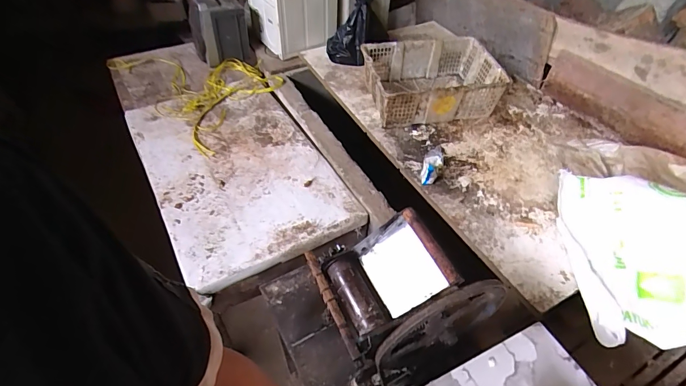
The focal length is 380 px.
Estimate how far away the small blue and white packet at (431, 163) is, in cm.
119.0
